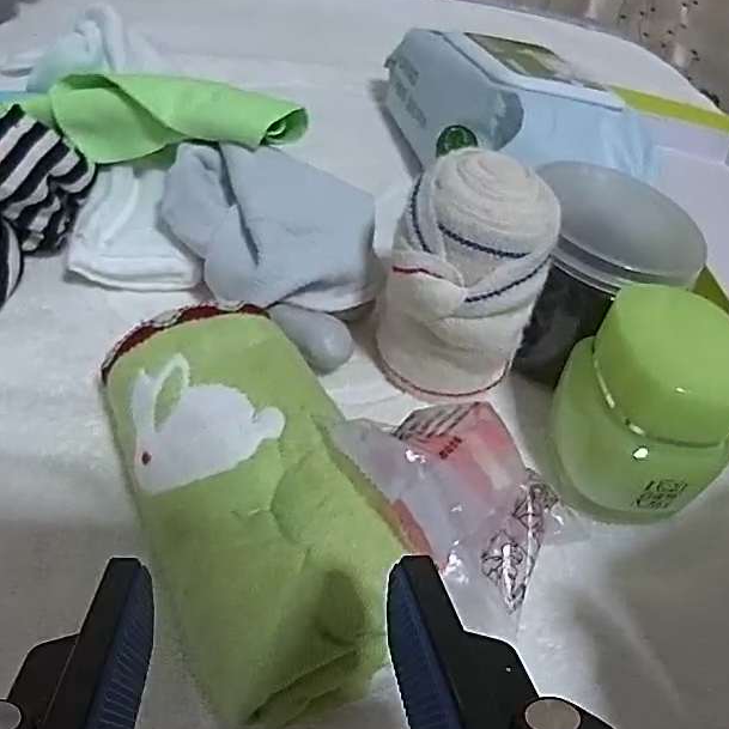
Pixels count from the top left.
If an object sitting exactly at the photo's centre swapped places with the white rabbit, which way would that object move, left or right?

left

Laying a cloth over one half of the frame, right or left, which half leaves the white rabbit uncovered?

right

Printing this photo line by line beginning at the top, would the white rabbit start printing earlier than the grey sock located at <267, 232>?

no

